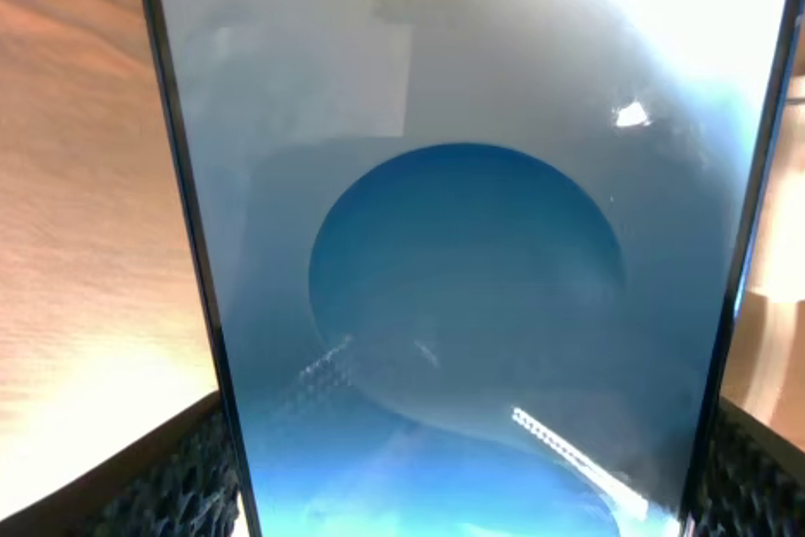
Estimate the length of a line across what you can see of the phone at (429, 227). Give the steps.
Physical size ≈ 7.7 cm
Endpoints: (190, 227), (752, 227)
Size in pixels = 752 - 190 = 562 px
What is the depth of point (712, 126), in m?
0.070
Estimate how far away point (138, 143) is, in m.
0.242
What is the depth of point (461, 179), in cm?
7.3
